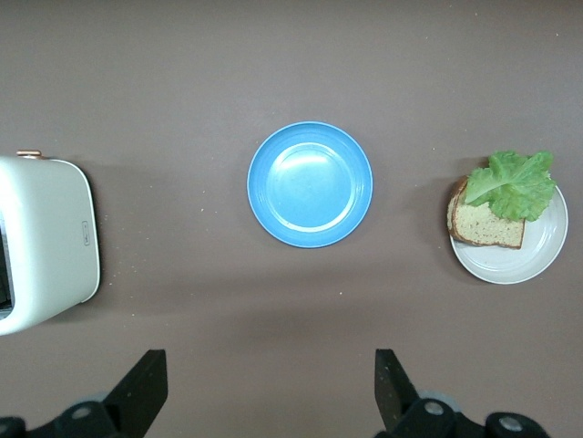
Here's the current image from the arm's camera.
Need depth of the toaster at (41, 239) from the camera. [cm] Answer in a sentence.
The camera sees the toaster at (41, 239) at a depth of 43.9 cm.

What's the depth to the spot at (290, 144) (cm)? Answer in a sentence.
In this image, the depth of the spot at (290, 144) is roughly 56.6 cm.

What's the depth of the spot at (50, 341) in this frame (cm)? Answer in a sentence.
The range from the camera to the spot at (50, 341) is 59.6 cm.

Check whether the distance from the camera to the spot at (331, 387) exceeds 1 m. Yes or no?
no

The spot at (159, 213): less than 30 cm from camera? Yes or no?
no

